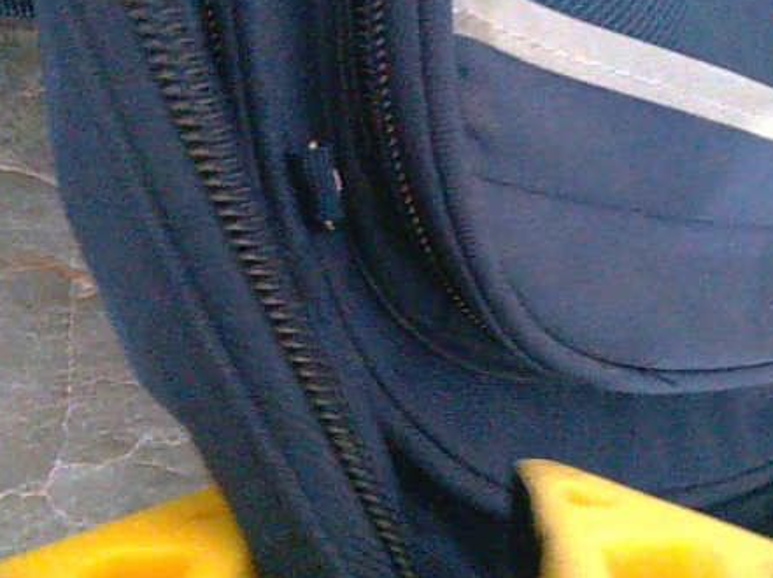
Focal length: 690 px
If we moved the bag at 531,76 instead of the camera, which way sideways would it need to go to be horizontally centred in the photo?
Left
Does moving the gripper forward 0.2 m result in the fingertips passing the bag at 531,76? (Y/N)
Y
